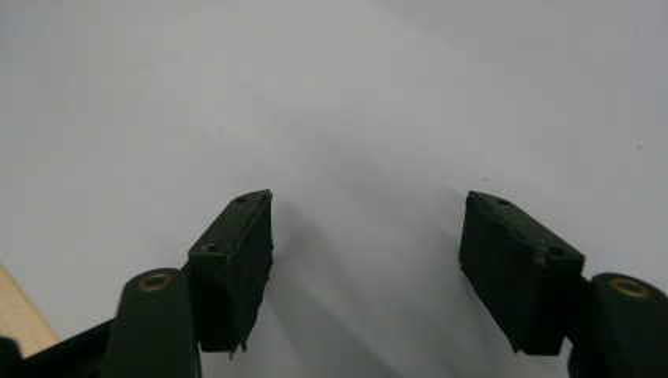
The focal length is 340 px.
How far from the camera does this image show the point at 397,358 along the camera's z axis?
0.10m

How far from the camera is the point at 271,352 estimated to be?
0.318 feet

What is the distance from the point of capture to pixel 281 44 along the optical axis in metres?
0.16

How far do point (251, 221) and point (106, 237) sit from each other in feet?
0.22

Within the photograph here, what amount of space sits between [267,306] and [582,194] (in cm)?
11.3

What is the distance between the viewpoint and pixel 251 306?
7.7 cm

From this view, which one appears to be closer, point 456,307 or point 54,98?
point 456,307

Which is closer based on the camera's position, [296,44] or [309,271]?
[309,271]

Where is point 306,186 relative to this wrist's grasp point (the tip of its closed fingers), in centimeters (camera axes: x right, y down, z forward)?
(-1.8, -0.9, 0.9)

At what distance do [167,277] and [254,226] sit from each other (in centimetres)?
2.1

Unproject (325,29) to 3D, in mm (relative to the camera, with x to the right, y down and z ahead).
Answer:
(-3, -77, 162)

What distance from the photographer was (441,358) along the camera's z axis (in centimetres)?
9.5

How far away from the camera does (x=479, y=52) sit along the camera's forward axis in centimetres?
15.2

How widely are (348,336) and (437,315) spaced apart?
1.05 inches

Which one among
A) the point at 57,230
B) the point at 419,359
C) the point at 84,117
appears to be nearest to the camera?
the point at 419,359

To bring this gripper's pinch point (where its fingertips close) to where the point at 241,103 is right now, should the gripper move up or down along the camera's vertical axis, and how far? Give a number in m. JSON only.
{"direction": "up", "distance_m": 0.044}

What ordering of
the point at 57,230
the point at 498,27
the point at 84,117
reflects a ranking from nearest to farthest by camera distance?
the point at 57,230
the point at 84,117
the point at 498,27

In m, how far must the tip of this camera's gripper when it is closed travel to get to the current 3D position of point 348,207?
0.007

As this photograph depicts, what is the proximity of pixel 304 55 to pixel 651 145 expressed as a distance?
0.14 m

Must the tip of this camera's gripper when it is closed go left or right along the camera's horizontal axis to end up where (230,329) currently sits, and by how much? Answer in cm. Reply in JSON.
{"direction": "left", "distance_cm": 2.9}

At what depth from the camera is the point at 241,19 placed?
0.17 meters

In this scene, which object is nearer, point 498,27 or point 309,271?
point 309,271

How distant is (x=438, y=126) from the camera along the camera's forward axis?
0.13 m

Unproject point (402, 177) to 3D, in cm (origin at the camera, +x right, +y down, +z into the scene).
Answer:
(2.5, -0.5, 12.3)

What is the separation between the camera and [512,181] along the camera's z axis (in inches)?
4.75

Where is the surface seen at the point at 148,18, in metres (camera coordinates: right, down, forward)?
(-0.092, -0.086, 0.169)

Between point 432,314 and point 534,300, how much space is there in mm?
41
